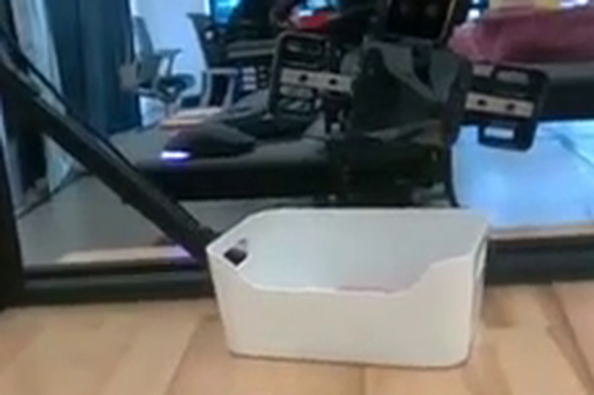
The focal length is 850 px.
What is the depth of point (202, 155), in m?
1.12
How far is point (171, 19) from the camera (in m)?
5.15
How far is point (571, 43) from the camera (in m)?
1.02
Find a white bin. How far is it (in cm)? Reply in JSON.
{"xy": [331, 268], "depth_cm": 72.2}
